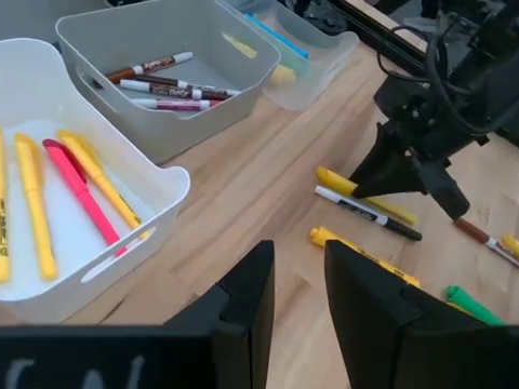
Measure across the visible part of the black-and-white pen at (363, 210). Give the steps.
Real span: about 13.6 cm
Edges: (315, 188), (421, 238)
Span in pixels = sqrt((421 - 315)^2 + (238 - 188)^2) = 117 px
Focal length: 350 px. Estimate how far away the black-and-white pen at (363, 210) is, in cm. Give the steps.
Depth = focal length * real span / span in pixels = 350 * 13.6 / 117 = 40.7 cm
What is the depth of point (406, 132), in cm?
35.2
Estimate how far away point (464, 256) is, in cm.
42.3
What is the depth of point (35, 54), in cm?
28.6
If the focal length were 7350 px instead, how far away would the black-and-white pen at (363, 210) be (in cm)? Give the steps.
Depth = focal length * real span / span in pixels = 7350 * 13.6 / 117 = 854.4 cm
